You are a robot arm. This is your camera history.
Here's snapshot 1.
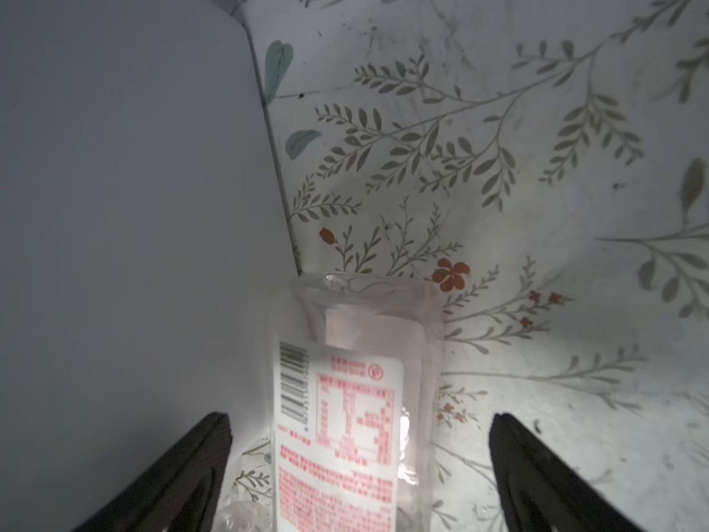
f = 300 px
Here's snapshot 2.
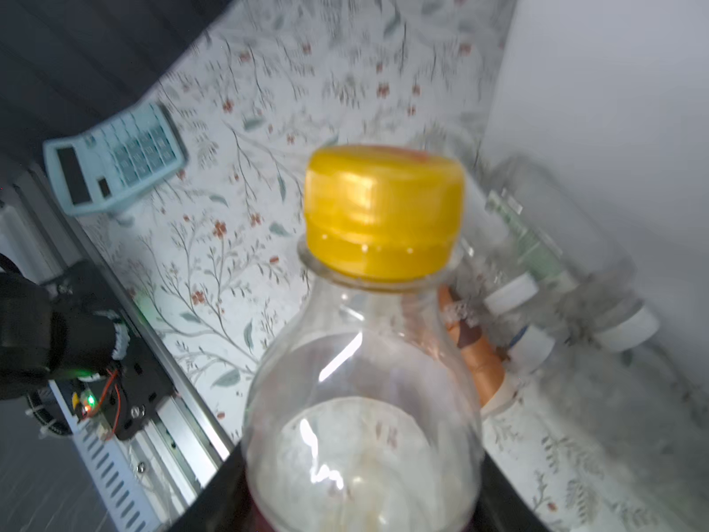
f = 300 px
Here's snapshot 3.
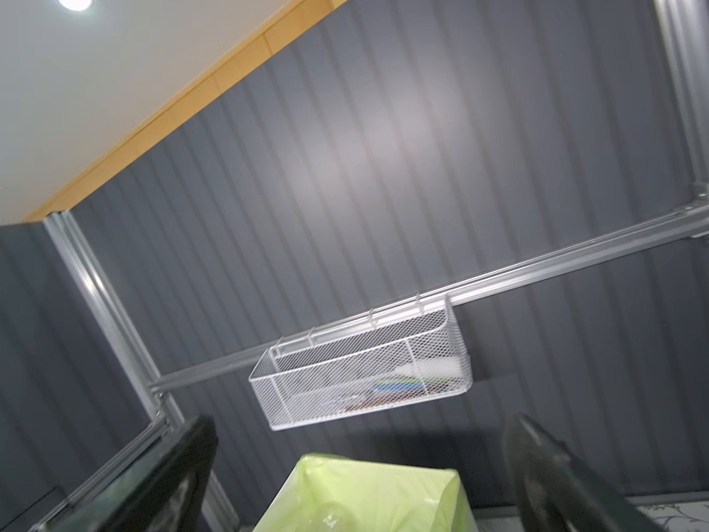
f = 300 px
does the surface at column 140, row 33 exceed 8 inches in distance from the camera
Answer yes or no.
Yes
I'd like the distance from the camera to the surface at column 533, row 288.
19.8 inches
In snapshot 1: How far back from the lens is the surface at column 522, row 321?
4.5 inches
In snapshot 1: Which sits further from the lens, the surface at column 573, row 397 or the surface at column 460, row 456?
The surface at column 460, row 456
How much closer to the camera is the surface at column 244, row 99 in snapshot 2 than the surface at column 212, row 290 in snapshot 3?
11.8 inches
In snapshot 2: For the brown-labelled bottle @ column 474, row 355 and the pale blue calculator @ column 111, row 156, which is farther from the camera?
The pale blue calculator
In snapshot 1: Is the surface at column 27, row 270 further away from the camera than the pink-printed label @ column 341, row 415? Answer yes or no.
No
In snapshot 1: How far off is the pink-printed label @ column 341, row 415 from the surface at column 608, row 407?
3.8 inches
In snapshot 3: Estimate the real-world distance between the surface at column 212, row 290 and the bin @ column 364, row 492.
19.5 inches
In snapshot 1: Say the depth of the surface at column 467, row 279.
4.8 inches
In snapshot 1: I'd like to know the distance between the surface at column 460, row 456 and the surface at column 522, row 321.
2.6 inches
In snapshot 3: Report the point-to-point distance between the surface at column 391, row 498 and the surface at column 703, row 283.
21.8 inches
